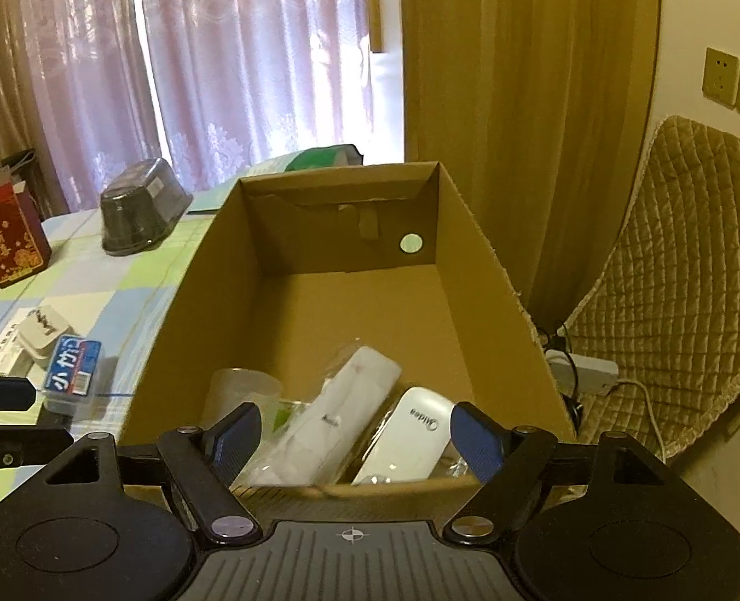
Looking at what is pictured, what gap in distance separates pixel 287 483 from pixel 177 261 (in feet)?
1.316

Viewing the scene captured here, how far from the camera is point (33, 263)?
0.504 m

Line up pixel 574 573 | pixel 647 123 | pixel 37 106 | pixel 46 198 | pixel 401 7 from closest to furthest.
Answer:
pixel 574 573, pixel 401 7, pixel 647 123, pixel 37 106, pixel 46 198

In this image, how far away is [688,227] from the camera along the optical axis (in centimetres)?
50.2

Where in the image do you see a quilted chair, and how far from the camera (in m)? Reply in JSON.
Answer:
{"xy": [682, 272], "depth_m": 0.518}

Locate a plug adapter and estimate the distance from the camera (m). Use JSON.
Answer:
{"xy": [44, 326], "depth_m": 0.360}

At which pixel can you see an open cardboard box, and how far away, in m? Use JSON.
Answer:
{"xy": [490, 272], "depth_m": 0.266}

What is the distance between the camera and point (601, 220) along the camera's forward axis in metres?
0.774

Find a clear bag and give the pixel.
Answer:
(331, 425)

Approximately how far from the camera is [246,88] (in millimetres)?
1317

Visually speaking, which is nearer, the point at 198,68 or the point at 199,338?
the point at 199,338

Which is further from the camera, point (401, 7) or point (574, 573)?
point (401, 7)

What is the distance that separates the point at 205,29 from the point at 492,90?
3.717 feet

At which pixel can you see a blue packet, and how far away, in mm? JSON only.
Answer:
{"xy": [71, 370], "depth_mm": 315}

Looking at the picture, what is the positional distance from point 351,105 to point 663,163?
108.1cm

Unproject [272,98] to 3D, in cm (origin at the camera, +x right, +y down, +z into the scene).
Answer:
(-34.8, -74.0, 133.6)

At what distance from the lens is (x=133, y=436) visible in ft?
0.524

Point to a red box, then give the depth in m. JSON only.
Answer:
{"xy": [6, 239], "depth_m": 0.455}

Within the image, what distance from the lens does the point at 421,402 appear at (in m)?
0.245

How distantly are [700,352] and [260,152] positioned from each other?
151.2 centimetres

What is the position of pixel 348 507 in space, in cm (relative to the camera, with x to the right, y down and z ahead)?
(-0.8, 8.3, 15.0)

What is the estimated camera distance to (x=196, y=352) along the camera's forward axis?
26.7 cm

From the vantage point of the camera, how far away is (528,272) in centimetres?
85.6
